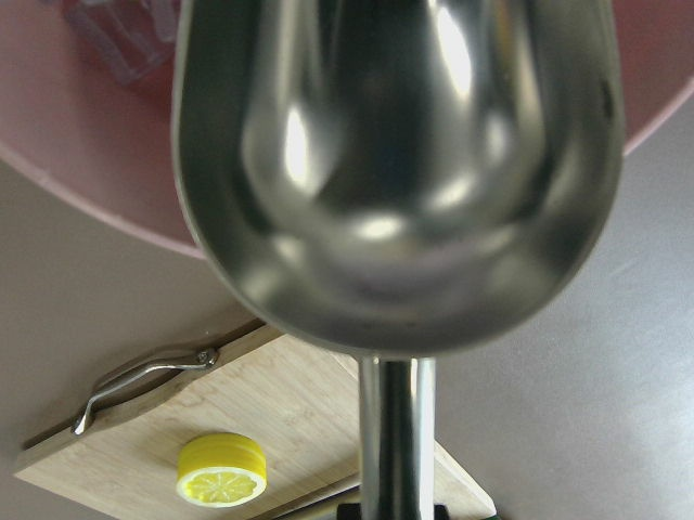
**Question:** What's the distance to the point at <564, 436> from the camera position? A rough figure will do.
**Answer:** It's about 425 millimeters away.

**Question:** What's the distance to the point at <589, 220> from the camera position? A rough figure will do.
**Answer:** It's about 116 millimeters away.

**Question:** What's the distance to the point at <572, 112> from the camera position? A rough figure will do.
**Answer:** It's about 110 millimeters away.

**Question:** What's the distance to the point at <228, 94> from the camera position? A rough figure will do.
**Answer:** It's about 107 millimeters away.

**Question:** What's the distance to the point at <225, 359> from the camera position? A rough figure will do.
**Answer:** It's about 294 millimeters away.

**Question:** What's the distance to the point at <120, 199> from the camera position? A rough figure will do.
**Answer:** It's about 131 millimeters away.

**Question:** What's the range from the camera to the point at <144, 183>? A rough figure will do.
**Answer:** The camera is 140 millimeters from the point at <144, 183>.

